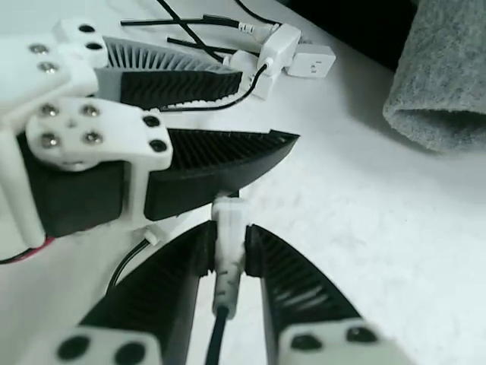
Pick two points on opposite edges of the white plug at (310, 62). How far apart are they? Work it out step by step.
True span ≈ 3.6 cm
Opposite edges: (309, 77), (312, 44)
Apparent span = sqrt((312 - 309)^2 + (77 - 44)^2) = 33 px
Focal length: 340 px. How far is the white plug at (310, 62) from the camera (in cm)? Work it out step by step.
Distance from the camera = focal length * true span / apparent span = 340 * 3.6 / 33 = 37.1 cm
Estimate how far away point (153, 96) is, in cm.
15.6
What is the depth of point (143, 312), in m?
0.086
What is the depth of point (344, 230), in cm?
29.2
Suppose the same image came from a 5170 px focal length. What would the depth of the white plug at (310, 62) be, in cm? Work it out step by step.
Distance from the camera = focal length * true span / apparent span = 5170 * 3.6 / 33 = 564.0 cm
